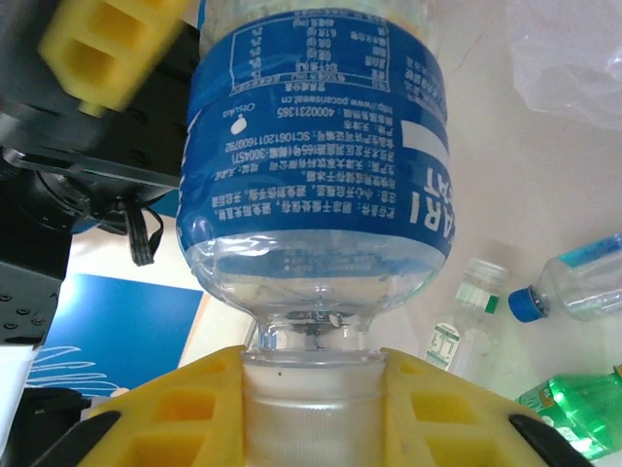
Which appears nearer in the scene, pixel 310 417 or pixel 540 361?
pixel 310 417

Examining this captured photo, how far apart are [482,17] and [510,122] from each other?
0.570 feet

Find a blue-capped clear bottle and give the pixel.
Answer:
[583, 287]

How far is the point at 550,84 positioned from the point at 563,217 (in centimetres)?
25.1

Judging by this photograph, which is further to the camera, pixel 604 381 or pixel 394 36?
pixel 604 381

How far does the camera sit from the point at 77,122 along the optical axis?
95 mm

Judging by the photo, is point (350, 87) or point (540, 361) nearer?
point (350, 87)

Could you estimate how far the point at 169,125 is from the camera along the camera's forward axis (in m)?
0.139

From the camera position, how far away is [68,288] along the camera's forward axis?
0.594 metres

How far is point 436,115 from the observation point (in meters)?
0.087

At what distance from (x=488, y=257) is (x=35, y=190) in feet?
1.368

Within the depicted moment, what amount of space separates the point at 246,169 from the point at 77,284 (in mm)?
638

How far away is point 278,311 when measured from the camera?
7.9 cm

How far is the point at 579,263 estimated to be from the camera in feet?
1.042

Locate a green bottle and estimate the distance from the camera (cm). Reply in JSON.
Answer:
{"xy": [573, 404], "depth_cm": 28.9}

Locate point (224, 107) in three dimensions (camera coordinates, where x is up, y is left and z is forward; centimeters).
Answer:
(2.6, 1.8, 8.0)

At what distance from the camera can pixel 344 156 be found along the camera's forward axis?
0.237 ft

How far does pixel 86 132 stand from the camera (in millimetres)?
99

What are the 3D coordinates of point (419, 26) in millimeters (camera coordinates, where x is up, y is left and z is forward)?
(46, -25, 84)
